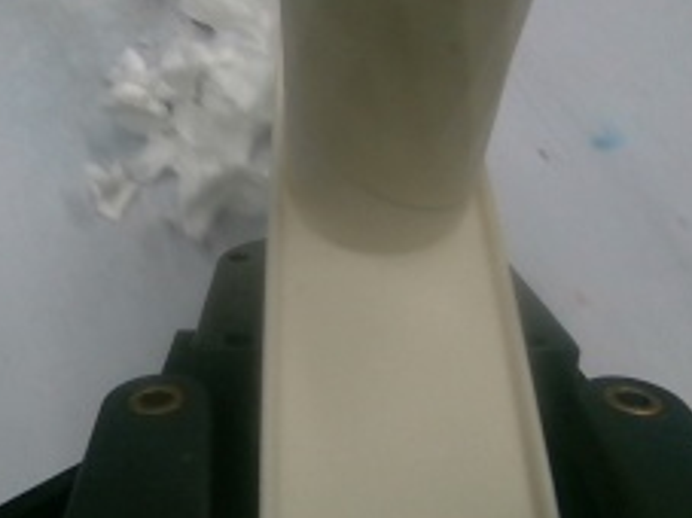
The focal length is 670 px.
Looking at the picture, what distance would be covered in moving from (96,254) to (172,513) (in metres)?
0.12

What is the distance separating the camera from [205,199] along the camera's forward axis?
0.18 metres

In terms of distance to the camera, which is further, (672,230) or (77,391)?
(672,230)

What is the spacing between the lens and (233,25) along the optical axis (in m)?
0.21

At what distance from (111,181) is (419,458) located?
0.445 ft

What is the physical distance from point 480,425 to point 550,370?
14 millimetres

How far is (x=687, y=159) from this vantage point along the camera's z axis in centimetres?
21.5

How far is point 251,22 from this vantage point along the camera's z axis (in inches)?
8.43

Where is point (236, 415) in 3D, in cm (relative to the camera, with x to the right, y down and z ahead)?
(-1.3, 1.9, 7.8)

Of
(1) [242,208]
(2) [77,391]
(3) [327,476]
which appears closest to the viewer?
(3) [327,476]

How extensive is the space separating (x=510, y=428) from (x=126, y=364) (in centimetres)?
10.7

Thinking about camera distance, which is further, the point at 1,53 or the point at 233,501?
the point at 1,53

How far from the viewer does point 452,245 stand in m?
0.09

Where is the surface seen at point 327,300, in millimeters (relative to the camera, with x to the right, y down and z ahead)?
(-2, 5, 84)

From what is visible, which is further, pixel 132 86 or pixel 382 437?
pixel 132 86

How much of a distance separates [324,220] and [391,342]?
2.1 centimetres

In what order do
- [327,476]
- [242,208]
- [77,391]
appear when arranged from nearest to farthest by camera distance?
[327,476], [77,391], [242,208]

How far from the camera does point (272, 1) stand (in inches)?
8.68

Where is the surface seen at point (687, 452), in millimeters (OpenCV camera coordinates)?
(34, 19, 67)

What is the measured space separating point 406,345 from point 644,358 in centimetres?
12.0

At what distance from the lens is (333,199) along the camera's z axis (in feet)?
0.30

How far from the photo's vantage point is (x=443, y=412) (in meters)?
0.07

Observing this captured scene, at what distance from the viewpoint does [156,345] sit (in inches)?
6.20
